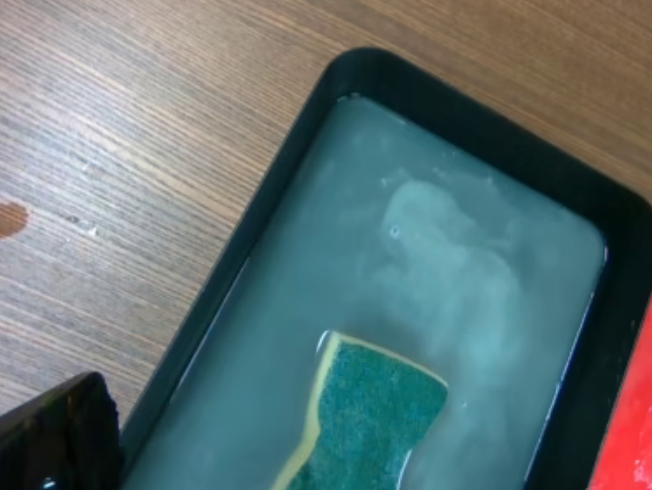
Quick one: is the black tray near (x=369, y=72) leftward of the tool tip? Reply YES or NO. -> YES
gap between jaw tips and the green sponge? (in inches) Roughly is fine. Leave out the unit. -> 7
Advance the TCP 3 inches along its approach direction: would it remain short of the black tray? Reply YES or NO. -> YES
